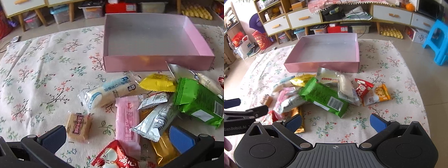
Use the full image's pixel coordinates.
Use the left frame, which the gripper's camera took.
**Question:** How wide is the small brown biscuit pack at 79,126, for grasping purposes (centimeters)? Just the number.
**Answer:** 3.8

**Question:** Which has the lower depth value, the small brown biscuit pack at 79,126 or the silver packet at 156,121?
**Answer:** silver packet

